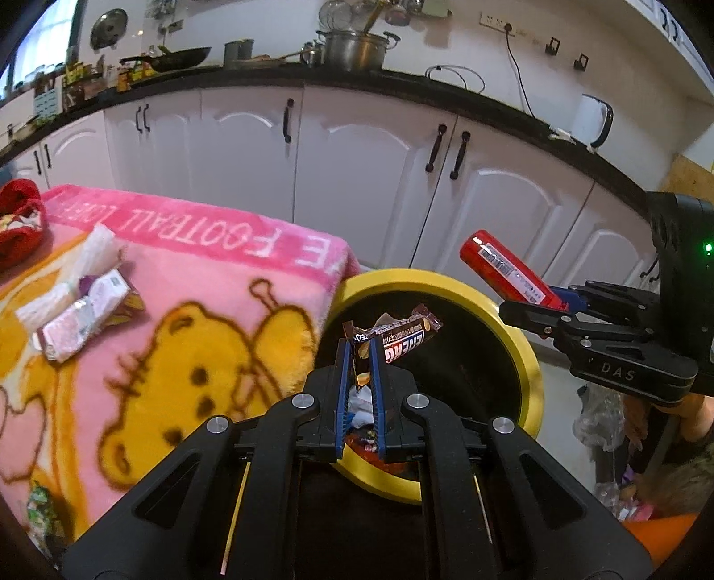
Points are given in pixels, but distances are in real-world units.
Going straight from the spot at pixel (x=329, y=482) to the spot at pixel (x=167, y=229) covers 311 mm.
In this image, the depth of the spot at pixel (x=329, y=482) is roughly 180 mm.
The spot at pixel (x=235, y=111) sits 649 mm from the camera.
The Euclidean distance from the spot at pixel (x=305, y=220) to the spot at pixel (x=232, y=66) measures 796 mm.
